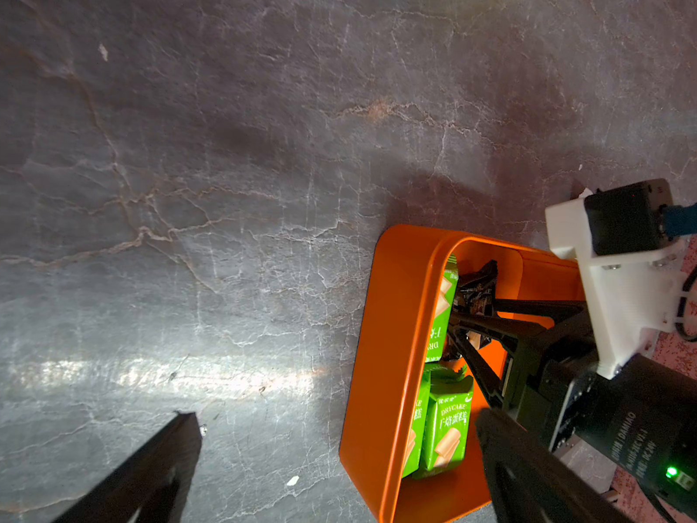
Query: Looking at the gripper, is the green packet at (448,306) off to its left or its right?
Result: right
Query: Along the tool's pointing axis, how far past the tip is the green packet at (448,306) (cm)? Digits only.
Result: 10.8
